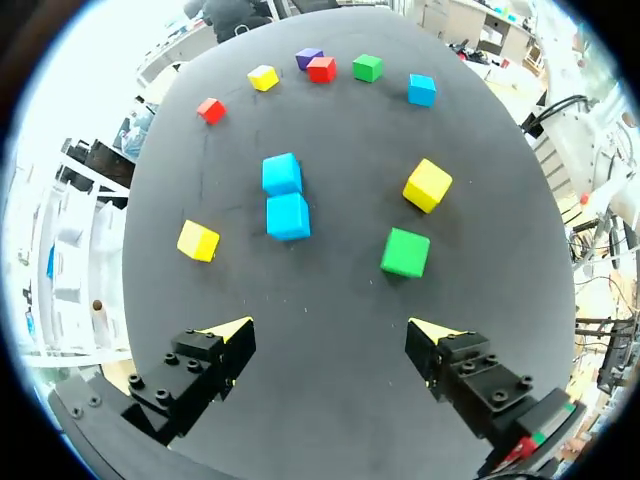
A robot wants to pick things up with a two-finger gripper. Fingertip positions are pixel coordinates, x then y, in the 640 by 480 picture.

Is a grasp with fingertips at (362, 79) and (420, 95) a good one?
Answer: No

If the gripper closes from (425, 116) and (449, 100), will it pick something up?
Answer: No

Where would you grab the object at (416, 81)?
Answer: [[398, 91], [438, 99]]

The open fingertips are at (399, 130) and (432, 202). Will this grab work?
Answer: No

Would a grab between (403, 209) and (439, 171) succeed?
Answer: Yes

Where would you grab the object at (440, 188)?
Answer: [[400, 174], [447, 208]]

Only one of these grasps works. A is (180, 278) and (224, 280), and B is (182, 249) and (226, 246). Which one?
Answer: B

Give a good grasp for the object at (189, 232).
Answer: [[194, 262], [204, 219]]

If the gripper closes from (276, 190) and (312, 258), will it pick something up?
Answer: No

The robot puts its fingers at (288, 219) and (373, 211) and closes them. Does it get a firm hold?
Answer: No

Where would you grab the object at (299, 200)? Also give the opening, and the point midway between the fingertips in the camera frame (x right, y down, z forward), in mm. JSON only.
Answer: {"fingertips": [[265, 224], [320, 217]], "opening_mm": 52, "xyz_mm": [-34, -21, 188]}

